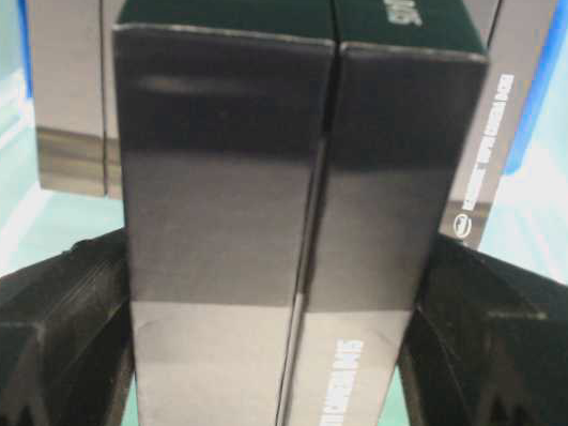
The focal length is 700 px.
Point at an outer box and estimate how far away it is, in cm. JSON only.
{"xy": [228, 299], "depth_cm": 12.3}
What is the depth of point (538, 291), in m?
0.101
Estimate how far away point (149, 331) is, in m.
0.129
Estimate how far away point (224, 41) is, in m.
0.089
